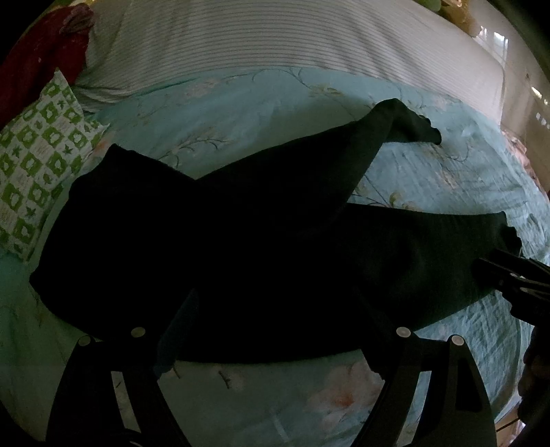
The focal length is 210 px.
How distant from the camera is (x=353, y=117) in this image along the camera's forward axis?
33.0 centimetres

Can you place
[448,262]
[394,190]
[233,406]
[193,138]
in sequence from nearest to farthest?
1. [233,406]
2. [448,262]
3. [394,190]
4. [193,138]

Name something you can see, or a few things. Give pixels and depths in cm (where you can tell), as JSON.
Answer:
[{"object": "red cloth", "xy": [37, 58]}, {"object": "light blue floral bedsheet", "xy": [241, 113], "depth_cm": 32.3}, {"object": "white striped blanket", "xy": [292, 38]}]

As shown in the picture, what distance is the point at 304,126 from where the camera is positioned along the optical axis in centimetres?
30.8

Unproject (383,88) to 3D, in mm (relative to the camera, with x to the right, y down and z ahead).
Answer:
(274, -345, 380)

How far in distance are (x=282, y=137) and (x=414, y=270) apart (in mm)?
246

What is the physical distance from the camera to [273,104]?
1.079 feet

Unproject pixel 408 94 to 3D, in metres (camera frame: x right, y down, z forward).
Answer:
(0.357, -0.355, 0.383)

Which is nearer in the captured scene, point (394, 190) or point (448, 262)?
point (448, 262)

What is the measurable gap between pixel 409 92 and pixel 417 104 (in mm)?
53

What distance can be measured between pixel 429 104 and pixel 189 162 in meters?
0.602

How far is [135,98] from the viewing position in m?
0.368

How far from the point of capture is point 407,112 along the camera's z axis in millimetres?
268

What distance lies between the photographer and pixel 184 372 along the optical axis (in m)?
0.131

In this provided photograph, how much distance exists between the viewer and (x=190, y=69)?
0.365 m

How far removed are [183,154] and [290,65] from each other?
0.320m

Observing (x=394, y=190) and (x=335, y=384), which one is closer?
(x=335, y=384)

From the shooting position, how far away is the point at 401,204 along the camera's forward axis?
0.717ft
